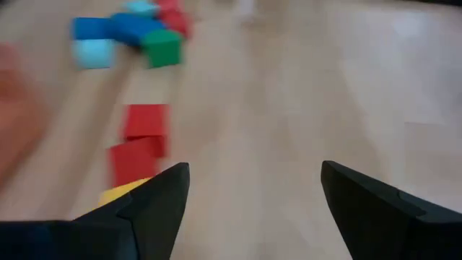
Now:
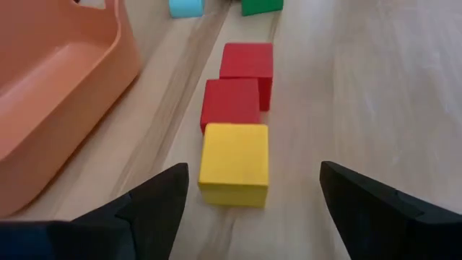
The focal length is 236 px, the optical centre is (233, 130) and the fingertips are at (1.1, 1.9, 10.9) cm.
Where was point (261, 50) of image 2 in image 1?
[158, 111]
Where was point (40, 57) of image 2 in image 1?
out of view
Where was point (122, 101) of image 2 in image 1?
[22, 165]
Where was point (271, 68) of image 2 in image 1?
[167, 126]
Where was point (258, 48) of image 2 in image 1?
[156, 108]
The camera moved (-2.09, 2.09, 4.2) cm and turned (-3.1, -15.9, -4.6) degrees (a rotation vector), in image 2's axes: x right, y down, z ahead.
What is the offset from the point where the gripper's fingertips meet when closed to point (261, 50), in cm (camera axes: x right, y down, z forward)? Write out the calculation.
Same point in image 1: (158, 111)
Lens distortion: small
With the camera's turn undone = (158, 111) rotated by (3.1, 15.9, 4.6) degrees = (228, 96)
Shift in y = 96 - 50 = 46 px
Pixels from centre = 96 - 130 = -34 px
Depth = (focal length * move down - pixels from centre * move ahead) / shift = (236 * 2.09 - (-34) * 4.2) / 46 = (493.24 - (-142.8)) / 46 = 636.04 / 46 = 13.8 cm
Right of the camera = (x - centre x) * depth / focal length = (261 - 233) * 13.8 / 236 = 1.6 cm
Down from the camera = (y - centre y) * depth / focal length = (50 - 130) * 13.8 / 236 = -4.7 cm
From the fingertips = (right, down, depth) - fingertips = (1.6, -4.7, 13.8) - (1.1, 1.9, 10.9) = (0.5, -6.6, 2.9) cm
Between the fingers? no
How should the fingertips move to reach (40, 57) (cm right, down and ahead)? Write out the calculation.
Same point in image 1: out of view, so can't triangulate
Estimated depth ≈ 18.5 cm
Right of the camera ≈ -15.4 cm
Down from the camera ≈ -5.8 cm
From the fingertips = (right, down, depth) - fingertips = (-15.4, -5.8, 18.5) - (1.1, 1.9, 10.9) = (-16.5, -7.7, 7.6) cm
Between the fingers? no
